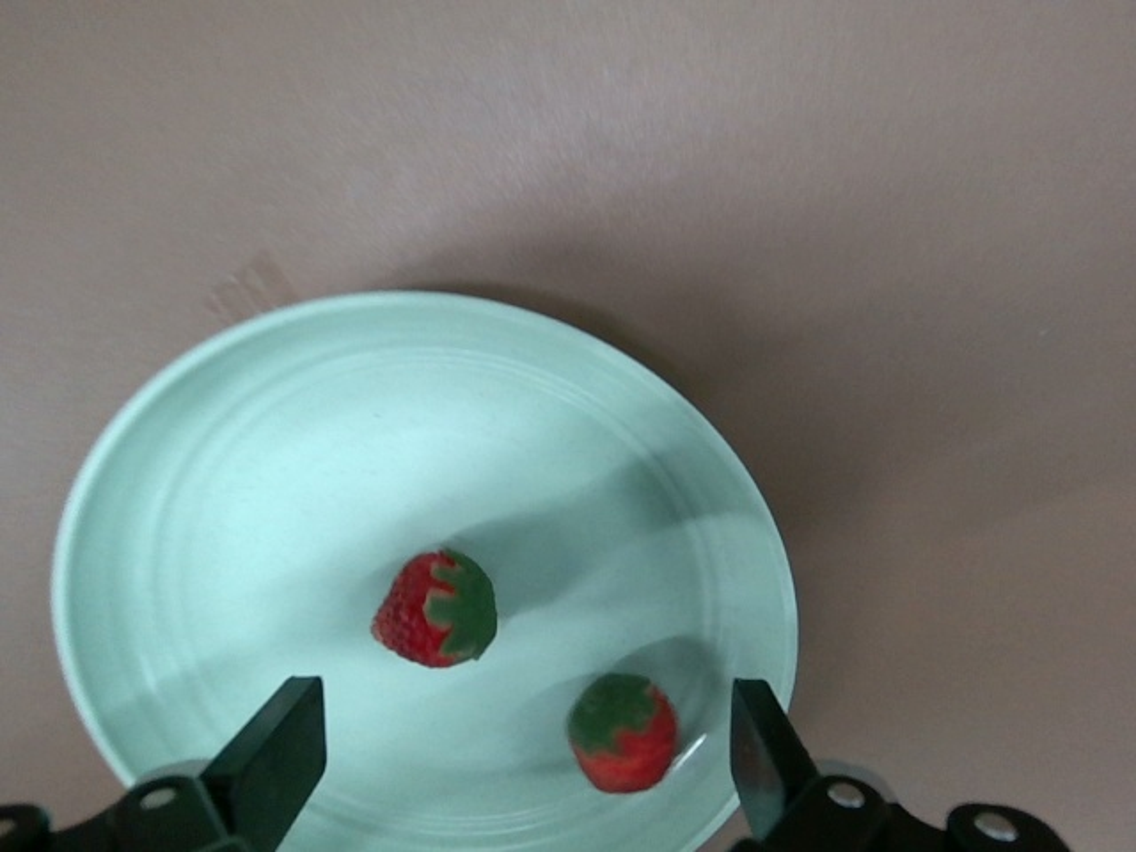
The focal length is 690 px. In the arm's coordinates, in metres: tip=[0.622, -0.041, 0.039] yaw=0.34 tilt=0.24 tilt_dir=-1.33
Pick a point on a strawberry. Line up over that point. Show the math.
Strawberry: at (435, 620)
Going straight down, the gripper lands at: (540, 607)
Error right in the picture: about -0.025 m
Error up in the picture: about 0.009 m
Picture right, in the arm's axes = (cos(yaw), sin(yaw)) = (cos(0.34), sin(0.34)) = (0.943, 0.333)
Picture up, in the arm's axes = (-sin(yaw), cos(yaw)) = (-0.333, 0.943)
Move = error right * picture right + error up * picture up = -0.025 * (0.943, 0.333) + 0.009 * (-0.333, 0.943) = (-0.027, 0.000) m
Target = tip + move = (0.622, -0.041) + (-0.027, 0.000) = (0.595, -0.041) m
Length of the move = sqrt((-0.027)^2 + 0.000^2) = 0.027 m
Lined up before the move (within 0.02 m)? 0.027 >= 0.02, so no
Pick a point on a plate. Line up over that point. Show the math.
Plate: at (341, 435)
Going straight down, the gripper lands at: (540, 607)
Error right in the picture: about -0.052 m
Error up in the picture: about 0.053 m
Picture right, in the arm's axes = (cos(yaw), sin(yaw)) = (cos(0.34), sin(0.34)) = (0.943, 0.333)
Picture up, in the arm's axes = (-sin(yaw), cos(yaw)) = (-0.333, 0.943)
Move = error right * picture right + error up * picture up = -0.052 * (0.943, 0.333) + 0.053 * (-0.333, 0.943) = (-0.067, 0.033) m
Target = tip + move = (0.622, -0.041) + (-0.067, 0.033) = (0.555, -0.008) m
Length of the move = sqrt((-0.067)^2 + 0.033^2) = 0.075 m
Lined up before the move (within 0.02 m)? 0.075 >= 0.02, so no
